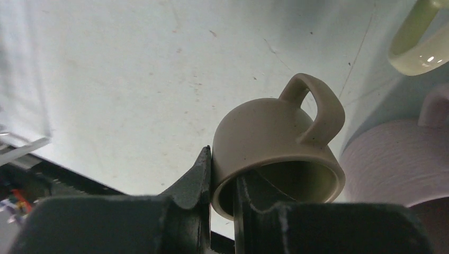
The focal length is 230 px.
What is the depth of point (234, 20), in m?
0.192
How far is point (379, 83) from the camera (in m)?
0.181
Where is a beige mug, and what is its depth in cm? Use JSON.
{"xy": [415, 58], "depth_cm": 10.8}
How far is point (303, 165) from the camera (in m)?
0.137
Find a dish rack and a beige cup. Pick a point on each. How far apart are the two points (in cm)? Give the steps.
Dish rack: pixel (25, 135), depth ≈ 33.4 cm
Beige cup: pixel (270, 140), depth ≈ 10.0 cm
Offset across the image ≈ 31.6 cm
Depth offset = 33.4 - 10.0 = 23.4 cm
Distance = √(offset across the image² + depth offset²) = √(31.6² + 23.4²) = 39.3 cm
